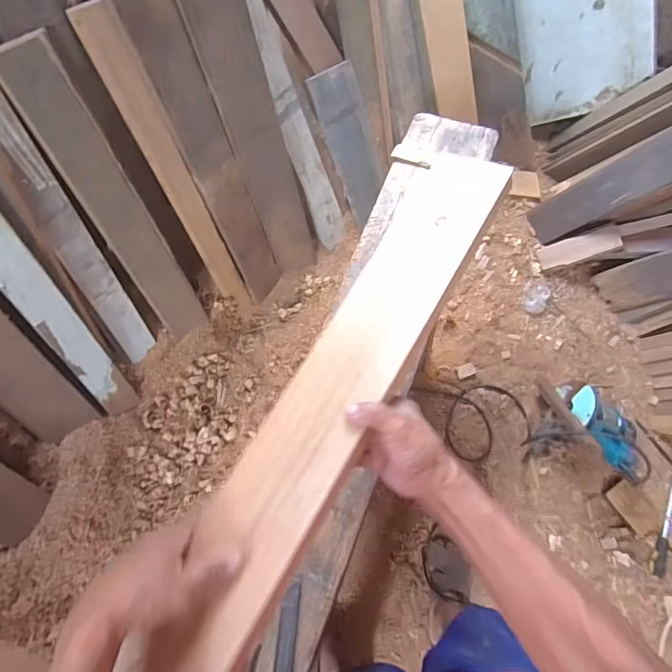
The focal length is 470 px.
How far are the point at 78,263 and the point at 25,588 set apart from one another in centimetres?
64.2

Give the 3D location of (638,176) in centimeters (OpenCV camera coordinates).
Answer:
(78.0, -41.8, 119.3)

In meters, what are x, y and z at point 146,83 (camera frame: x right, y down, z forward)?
(-0.346, -0.464, 0.823)

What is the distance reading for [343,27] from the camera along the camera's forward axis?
1.120m

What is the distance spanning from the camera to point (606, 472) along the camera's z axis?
4.247 ft

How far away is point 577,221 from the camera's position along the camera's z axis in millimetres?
1366

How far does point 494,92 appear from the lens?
1.341 metres

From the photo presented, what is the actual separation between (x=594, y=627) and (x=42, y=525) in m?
1.015

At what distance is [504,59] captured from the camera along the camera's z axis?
1.269m

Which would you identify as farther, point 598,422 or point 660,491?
point 660,491

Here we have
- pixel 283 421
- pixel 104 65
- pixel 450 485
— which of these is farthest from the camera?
pixel 104 65

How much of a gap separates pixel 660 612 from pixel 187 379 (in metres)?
1.275

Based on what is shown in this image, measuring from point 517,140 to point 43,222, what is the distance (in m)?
1.313

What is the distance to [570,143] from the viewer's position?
1494 millimetres

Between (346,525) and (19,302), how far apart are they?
2.256ft

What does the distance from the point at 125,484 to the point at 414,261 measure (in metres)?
0.873

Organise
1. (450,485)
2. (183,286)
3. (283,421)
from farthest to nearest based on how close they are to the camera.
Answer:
(183,286) > (283,421) > (450,485)

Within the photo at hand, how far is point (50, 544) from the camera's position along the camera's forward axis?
3.261 feet

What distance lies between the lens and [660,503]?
4.290 feet

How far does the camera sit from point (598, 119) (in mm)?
1451

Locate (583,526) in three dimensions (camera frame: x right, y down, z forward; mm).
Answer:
(647, 489, 1281)

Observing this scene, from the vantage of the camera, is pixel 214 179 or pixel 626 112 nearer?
pixel 214 179
